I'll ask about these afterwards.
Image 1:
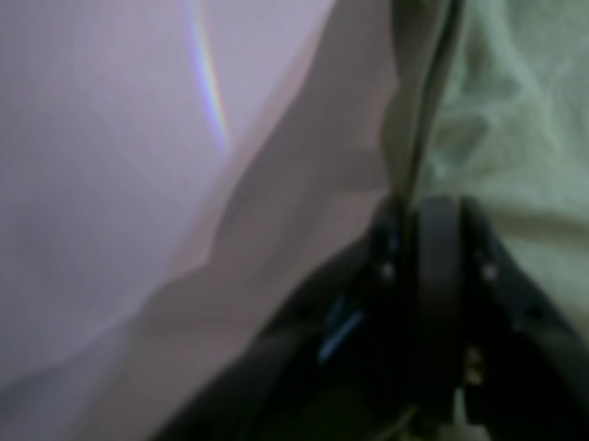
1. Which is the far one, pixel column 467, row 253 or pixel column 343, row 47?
Pixel column 343, row 47.
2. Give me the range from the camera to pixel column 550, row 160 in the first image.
15.5 cm.
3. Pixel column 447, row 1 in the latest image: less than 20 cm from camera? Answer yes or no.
Yes.
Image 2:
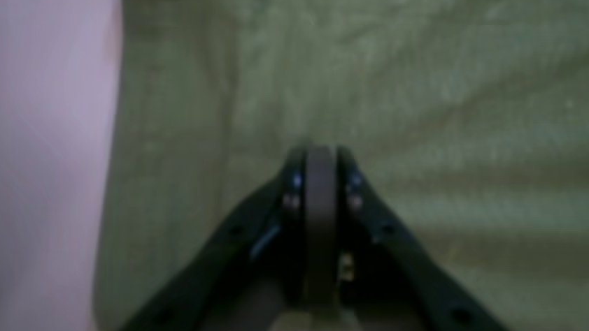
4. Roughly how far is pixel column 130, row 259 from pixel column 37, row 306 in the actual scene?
3.5 cm.
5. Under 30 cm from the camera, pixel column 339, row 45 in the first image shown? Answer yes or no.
Yes.
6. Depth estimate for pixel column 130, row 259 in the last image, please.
13.4 cm.
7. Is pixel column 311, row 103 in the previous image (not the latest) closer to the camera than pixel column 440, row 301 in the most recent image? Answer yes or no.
No.
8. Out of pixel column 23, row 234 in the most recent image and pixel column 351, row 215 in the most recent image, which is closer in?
Pixel column 351, row 215 in the most recent image.
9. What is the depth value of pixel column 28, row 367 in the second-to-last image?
15.9 cm.
